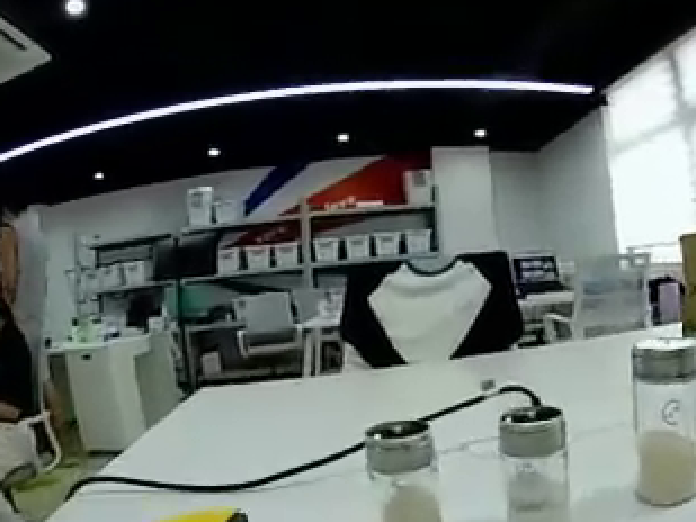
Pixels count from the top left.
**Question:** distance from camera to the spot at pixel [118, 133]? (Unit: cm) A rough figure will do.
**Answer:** Around 465 cm

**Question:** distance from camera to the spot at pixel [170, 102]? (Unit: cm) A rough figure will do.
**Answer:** Around 413 cm

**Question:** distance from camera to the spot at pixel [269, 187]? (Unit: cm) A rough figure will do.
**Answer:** Around 553 cm

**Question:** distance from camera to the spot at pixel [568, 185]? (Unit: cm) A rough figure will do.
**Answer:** Around 470 cm

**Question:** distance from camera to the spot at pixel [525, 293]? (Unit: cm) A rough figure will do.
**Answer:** Around 314 cm

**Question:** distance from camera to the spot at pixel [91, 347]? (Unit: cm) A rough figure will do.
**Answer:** Around 289 cm

